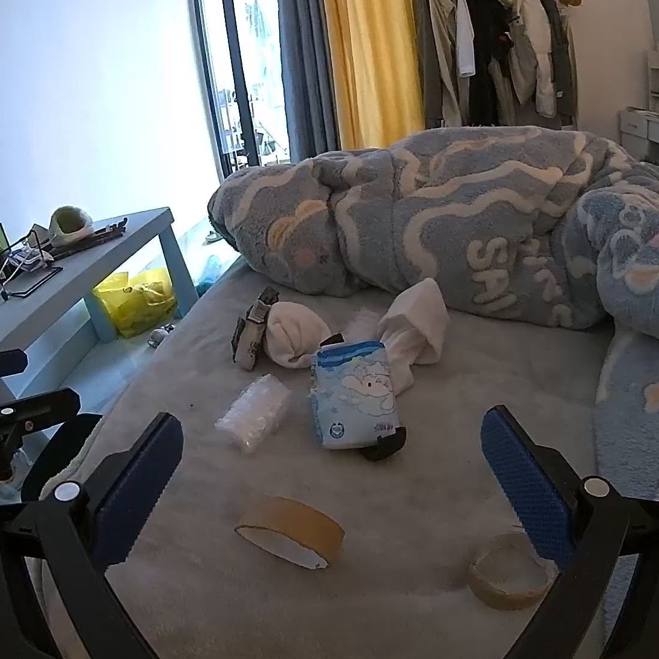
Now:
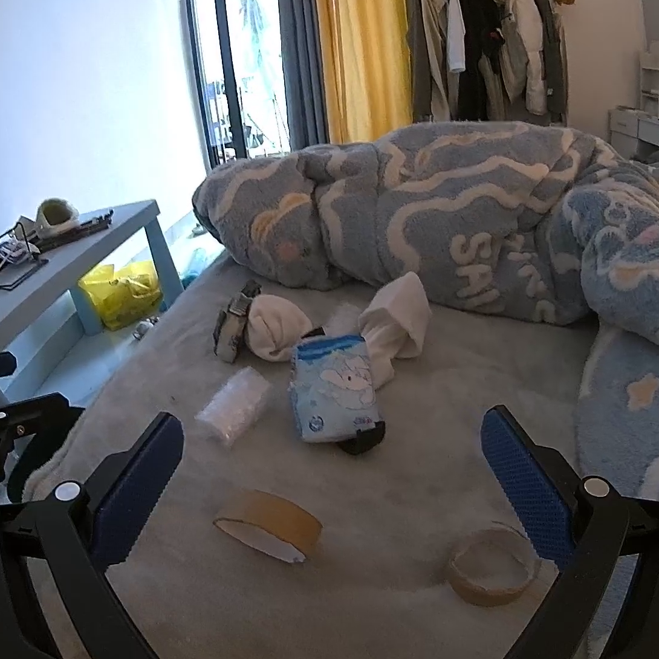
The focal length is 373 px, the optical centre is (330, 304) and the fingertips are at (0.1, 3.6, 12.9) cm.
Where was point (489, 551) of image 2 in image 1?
[509, 555]
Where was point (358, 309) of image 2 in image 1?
[377, 315]
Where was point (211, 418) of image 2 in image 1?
[231, 425]
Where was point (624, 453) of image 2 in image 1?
[642, 455]
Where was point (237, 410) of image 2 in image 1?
[258, 417]
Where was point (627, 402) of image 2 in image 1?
[645, 405]
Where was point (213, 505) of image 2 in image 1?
[234, 512]
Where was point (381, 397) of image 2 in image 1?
[401, 403]
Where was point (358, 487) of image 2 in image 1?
[379, 493]
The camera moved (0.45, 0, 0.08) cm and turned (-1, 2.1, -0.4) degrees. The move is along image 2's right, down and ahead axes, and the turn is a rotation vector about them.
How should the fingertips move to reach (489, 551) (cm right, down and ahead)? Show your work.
Same point in image 1: (509, 555)
Lens distortion: too large to triangulate
Depth ~ 16.7 cm
Right of the camera ~ 9.2 cm
Down from the camera ~ 14.4 cm
Offset = (right, down, depth) - fingertips = (9.2, 14.4, 16.7) - (0.1, 3.6, 12.9) = (9.1, 10.8, 3.8) cm
Between the fingers? no
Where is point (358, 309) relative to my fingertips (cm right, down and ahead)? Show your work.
Same point in image 1: (377, 315)
Lens distortion: small
Corrected for the turn = (377, 315) rotated by (1, -2.1, 0.4) degrees = (363, 309)
Shift in x = 363 - 358 = 5 px, too small to triangulate
Depth ~ 36.0 cm
Right of the camera = (x - centre x) * depth / focal length = (358 - 330) * 36.0 / 373 = 2.7 cm
Down from the camera = (y - centre y) * depth / focal length = (309 - 304) * 36.0 / 373 = 0.5 cm
Offset = (right, down, depth) - fingertips = (2.7, 0.5, 36.0) - (0.1, 3.6, 12.9) = (2.6, -3.1, 23.1) cm
Between the fingers? no
